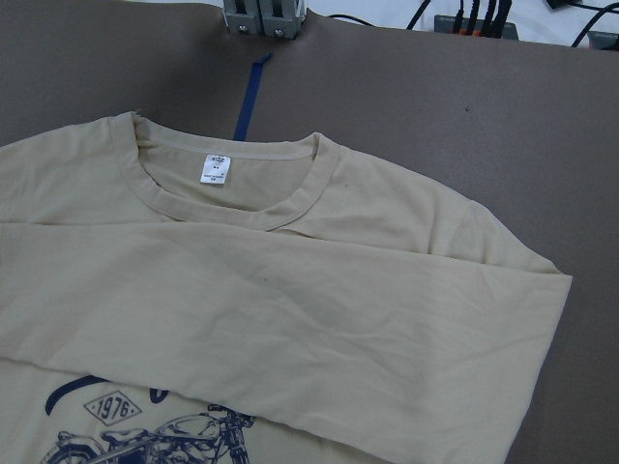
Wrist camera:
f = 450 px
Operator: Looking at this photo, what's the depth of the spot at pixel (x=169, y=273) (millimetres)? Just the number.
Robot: 337
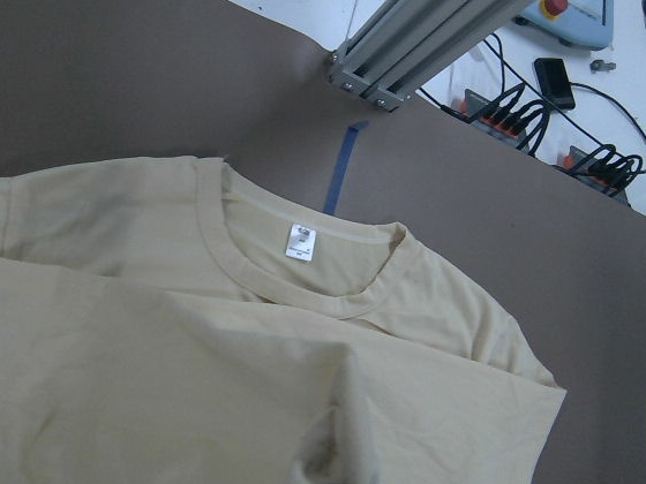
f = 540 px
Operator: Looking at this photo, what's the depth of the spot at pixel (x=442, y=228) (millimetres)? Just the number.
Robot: 473
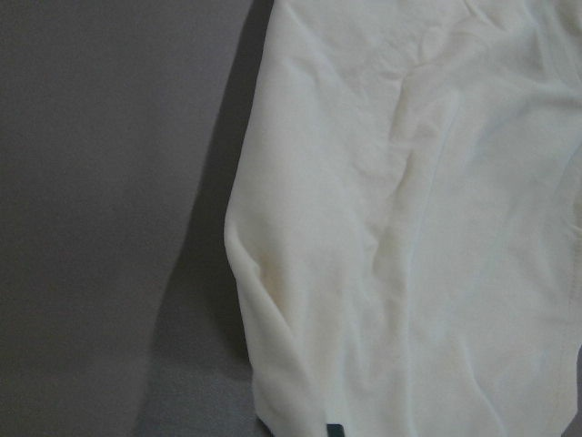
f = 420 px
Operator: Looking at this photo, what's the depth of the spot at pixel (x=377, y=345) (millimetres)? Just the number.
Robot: 208
